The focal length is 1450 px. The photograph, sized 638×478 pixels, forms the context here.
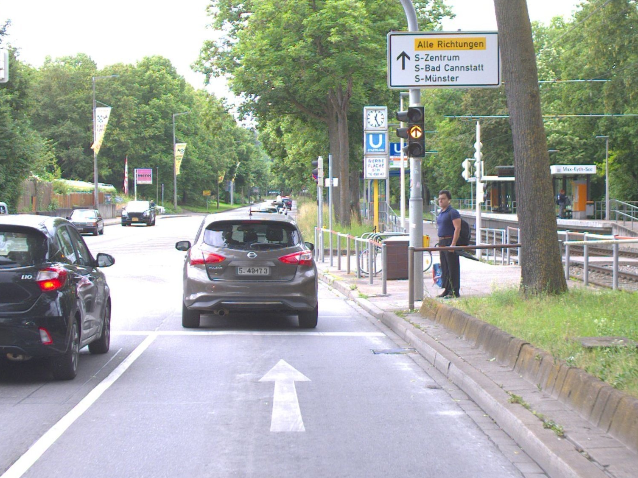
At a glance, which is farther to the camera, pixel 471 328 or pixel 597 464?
pixel 471 328

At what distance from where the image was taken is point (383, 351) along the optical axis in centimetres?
1624

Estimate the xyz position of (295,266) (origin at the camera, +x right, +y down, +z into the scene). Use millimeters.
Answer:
(-287, 336, 17916)

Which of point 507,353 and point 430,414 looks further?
point 507,353

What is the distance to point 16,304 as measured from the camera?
1254 centimetres

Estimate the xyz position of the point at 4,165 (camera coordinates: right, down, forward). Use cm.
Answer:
(-1532, -353, 7065)

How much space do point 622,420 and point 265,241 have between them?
9.68 meters

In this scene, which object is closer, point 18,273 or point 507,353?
point 18,273

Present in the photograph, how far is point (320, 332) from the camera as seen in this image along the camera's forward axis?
18.5 m

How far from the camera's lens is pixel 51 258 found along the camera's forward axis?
12.8 m

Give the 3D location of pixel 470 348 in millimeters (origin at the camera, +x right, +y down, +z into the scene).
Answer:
(1557, 1119, 14989)

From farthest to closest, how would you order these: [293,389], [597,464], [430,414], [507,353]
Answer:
[507,353] > [293,389] > [430,414] > [597,464]

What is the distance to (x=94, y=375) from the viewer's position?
44.3 feet

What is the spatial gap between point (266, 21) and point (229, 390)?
1520 inches

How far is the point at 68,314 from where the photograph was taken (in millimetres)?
12566

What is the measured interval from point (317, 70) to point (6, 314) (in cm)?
3705

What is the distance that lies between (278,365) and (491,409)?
3759 mm

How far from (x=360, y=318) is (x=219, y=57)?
3969cm

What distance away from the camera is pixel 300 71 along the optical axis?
5342cm

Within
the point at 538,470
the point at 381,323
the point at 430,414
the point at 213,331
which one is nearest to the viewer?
the point at 538,470

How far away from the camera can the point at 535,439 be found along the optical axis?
920cm

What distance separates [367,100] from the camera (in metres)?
58.4

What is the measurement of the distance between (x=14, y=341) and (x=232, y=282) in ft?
19.3
